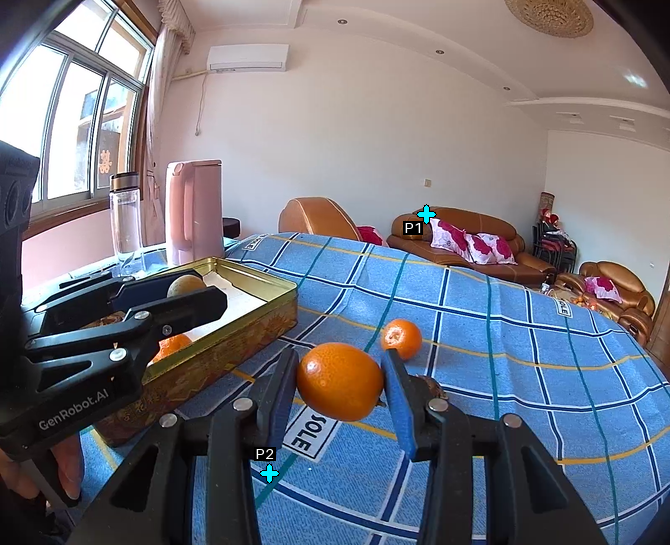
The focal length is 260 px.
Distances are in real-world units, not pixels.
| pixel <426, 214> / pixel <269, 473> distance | 2.8 m |
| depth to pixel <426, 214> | 2.6 m |
